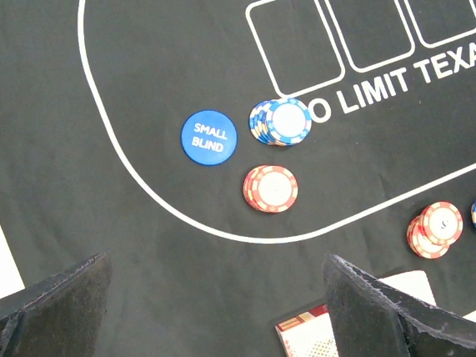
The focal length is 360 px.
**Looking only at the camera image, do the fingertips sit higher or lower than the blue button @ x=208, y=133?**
Lower

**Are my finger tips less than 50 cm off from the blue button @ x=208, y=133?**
Yes

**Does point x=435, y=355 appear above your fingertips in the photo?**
No

